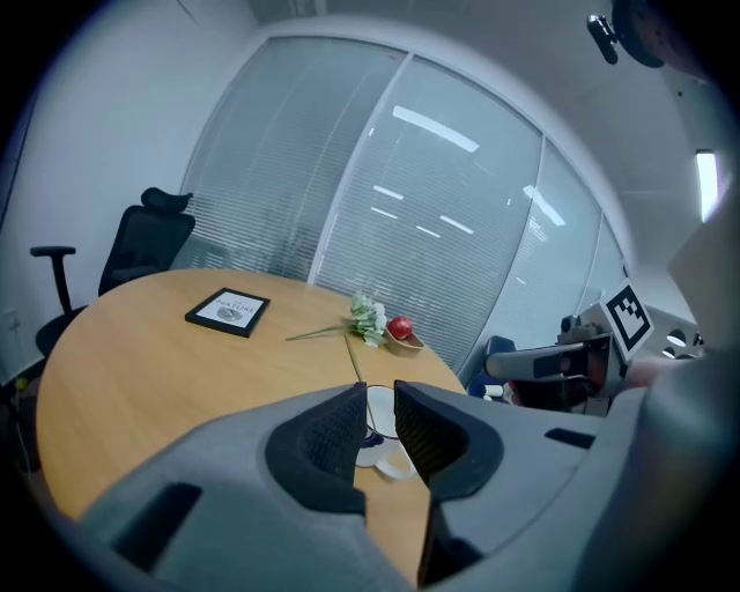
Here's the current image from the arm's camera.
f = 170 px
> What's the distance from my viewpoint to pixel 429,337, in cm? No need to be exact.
100 cm
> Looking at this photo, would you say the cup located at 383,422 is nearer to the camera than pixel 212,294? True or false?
true
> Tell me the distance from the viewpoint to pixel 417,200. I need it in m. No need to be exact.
0.81 m
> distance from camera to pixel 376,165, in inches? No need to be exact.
30 in
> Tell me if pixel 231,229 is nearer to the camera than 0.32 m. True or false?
false
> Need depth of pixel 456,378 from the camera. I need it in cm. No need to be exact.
48 cm
